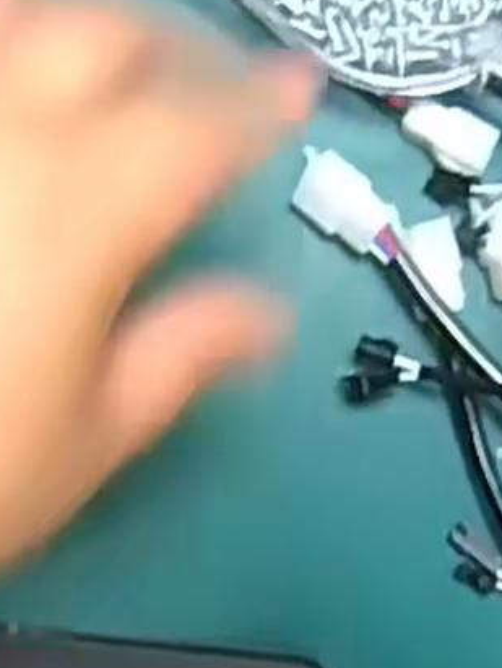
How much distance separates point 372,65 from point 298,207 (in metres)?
0.05

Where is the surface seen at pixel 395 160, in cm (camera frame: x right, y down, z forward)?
(4.6, -5.5, 40.8)

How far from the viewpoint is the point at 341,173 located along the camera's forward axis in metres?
0.40

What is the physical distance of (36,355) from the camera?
21.1cm

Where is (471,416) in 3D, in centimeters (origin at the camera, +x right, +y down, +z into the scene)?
(6.8, 2.6, 39.9)

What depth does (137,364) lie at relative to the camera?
242mm

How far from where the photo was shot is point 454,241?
1.317 ft

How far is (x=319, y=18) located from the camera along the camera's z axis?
37.6 cm

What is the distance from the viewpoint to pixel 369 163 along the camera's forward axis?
40.9 cm

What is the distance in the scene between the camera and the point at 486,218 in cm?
39.6

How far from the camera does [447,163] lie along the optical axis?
39.8 centimetres

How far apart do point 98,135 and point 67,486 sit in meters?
0.06

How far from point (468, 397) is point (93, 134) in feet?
0.69

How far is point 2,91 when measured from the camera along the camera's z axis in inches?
8.51

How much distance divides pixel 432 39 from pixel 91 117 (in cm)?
18.4

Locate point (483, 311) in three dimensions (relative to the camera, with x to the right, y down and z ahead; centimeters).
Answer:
(7.4, -0.7, 41.2)

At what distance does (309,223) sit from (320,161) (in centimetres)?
2.2
